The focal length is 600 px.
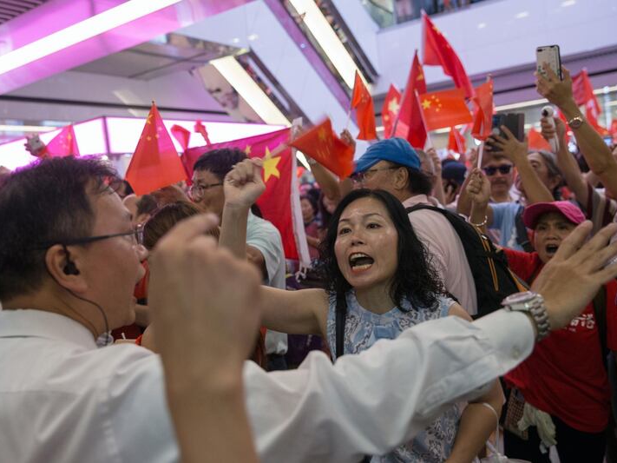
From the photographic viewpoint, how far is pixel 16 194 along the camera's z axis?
1121 mm

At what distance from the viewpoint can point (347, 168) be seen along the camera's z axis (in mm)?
3368

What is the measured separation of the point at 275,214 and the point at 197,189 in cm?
75

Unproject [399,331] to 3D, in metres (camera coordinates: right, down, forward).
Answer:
(0.26, 0.29, 1.73)

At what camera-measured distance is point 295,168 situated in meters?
3.56

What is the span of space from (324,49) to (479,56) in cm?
296

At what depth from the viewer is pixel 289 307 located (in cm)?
188

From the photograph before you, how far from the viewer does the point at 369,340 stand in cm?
173

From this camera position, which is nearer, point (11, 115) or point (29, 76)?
point (29, 76)

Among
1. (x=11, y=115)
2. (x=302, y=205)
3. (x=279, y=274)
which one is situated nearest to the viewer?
(x=279, y=274)

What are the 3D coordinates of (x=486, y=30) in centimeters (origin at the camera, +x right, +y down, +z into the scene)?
(333, -375, 1119)

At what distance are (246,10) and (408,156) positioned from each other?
738 centimetres

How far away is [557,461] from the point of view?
3.50 metres

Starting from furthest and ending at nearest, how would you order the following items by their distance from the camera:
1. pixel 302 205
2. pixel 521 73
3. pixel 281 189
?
pixel 521 73, pixel 302 205, pixel 281 189

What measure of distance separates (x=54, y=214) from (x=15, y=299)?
18 centimetres

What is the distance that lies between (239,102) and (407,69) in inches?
156

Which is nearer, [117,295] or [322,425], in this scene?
[322,425]

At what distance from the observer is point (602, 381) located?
2.52 metres

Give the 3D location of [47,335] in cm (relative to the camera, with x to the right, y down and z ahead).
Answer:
(-47, 19, 106)

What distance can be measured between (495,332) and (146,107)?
11059mm

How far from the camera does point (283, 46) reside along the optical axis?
32.3ft

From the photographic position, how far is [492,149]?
3802 mm
